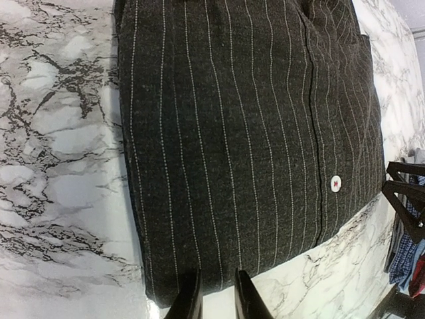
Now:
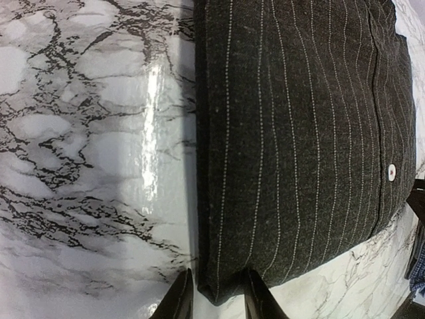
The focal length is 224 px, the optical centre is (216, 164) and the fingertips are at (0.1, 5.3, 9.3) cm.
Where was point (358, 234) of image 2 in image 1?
[297, 246]
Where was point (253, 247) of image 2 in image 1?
[177, 268]
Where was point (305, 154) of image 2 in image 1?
[219, 184]
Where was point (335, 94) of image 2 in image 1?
[252, 121]
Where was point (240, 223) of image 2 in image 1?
[160, 250]
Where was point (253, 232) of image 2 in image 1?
[174, 256]
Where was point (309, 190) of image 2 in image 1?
[226, 214]
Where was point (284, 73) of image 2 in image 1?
[195, 112]
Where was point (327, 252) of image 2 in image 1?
[261, 265]
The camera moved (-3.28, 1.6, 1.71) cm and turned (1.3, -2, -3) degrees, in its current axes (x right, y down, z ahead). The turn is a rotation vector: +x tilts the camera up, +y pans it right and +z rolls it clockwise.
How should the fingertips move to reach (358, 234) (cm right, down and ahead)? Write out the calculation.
Same point in image 1: (297, 246)
Lens distortion: too large to triangulate
Depth ≈ 11.7 cm
Right of the camera ≈ 8.9 cm
Down from the camera ≈ 4.4 cm
From the fingertips = (right, down, depth) - fingertips = (8.9, 4.4, 11.7) - (0.1, 5.3, 9.3) = (8.8, -0.9, 2.4) cm
Between the fingers? no
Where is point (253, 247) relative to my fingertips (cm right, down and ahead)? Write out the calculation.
Same point in image 1: (177, 268)
Lens distortion: too large to triangulate
Depth ≈ 9.1 cm
Right of the camera ≈ 1.6 cm
Down from the camera ≈ 3.6 cm
From the fingertips = (right, down, depth) - fingertips = (1.6, 3.6, 9.1) - (0.1, 5.3, 9.3) = (1.5, -1.7, -0.2) cm
Between the fingers? maybe
